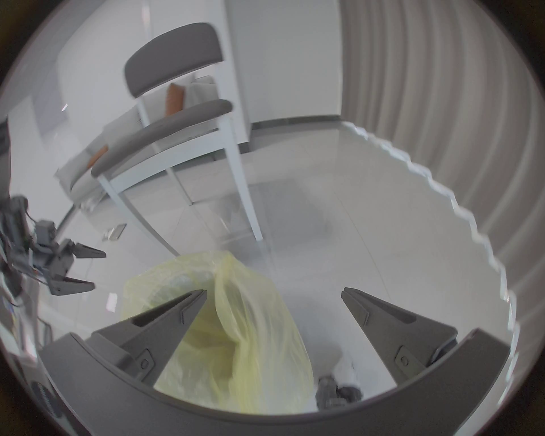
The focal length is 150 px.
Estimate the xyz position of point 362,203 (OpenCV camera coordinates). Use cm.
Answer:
(40.0, -6.4, 58.8)

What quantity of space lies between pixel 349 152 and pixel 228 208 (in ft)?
2.979

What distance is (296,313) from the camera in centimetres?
36.0

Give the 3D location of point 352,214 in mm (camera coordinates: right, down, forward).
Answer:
(330, -17, 558)

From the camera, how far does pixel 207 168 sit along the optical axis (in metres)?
1.062

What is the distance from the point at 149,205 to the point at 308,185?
3.524 ft

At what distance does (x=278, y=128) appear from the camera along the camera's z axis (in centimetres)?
151.9

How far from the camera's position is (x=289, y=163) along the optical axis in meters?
0.913

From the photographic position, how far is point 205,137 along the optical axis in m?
0.263

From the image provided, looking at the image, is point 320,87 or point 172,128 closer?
point 172,128

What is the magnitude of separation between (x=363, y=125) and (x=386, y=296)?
1.566 metres

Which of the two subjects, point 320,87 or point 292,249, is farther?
point 320,87

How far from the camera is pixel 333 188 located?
2.256 feet

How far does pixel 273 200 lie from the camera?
68.5cm

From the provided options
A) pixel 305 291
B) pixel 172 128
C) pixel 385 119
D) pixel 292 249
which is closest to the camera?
pixel 172 128

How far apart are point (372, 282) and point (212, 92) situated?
1.396 metres

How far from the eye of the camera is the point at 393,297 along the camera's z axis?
0.324 m

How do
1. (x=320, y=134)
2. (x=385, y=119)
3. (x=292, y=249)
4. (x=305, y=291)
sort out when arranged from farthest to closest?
(x=320, y=134), (x=385, y=119), (x=292, y=249), (x=305, y=291)

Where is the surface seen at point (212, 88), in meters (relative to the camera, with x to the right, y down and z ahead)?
(-0.430, -0.934, 0.799)

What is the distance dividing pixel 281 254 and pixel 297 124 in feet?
5.449

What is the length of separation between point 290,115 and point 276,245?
164.1 centimetres

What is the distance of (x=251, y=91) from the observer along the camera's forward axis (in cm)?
128.3
